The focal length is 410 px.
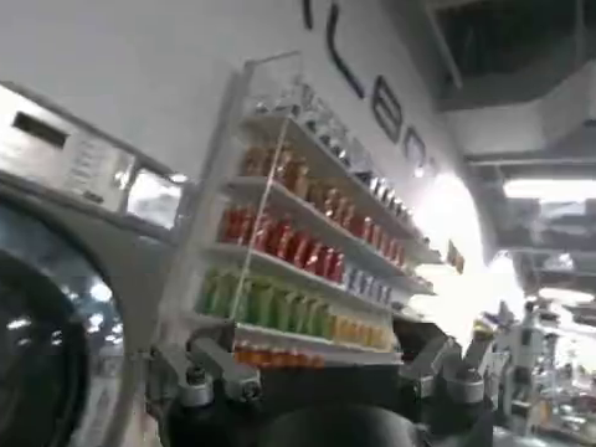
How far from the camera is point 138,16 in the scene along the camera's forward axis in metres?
1.636

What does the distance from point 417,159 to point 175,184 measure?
393.7 cm

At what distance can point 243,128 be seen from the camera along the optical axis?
2.013m

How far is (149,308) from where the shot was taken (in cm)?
73.4

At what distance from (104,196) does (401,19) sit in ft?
12.829

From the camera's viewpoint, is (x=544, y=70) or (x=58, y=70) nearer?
(x=58, y=70)

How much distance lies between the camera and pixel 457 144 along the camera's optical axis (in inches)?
218.34

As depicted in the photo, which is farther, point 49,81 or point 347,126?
point 347,126

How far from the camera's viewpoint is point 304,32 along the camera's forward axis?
258.2cm

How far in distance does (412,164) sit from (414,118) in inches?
18.42

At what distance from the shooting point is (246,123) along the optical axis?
1.985 metres

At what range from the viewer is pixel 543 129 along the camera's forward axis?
4732 millimetres

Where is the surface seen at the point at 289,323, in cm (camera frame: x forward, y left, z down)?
(216.3, 4.3, 52.7)

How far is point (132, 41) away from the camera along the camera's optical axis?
1.615m

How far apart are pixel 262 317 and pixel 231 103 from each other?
106.7 centimetres

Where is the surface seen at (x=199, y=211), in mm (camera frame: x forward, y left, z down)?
(1930, 462, -55)

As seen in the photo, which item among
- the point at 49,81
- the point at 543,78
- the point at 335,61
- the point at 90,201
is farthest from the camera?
the point at 543,78

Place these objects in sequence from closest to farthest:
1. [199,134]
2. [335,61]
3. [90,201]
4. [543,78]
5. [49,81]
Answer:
[90,201], [49,81], [199,134], [335,61], [543,78]

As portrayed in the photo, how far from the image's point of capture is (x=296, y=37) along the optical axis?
8.232 feet

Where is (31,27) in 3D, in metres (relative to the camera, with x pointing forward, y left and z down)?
(1.331, 0.862, -0.632)

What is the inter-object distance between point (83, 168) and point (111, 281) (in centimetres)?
18.5

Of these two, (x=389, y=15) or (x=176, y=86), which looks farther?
(x=389, y=15)

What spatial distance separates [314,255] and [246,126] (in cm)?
81.0
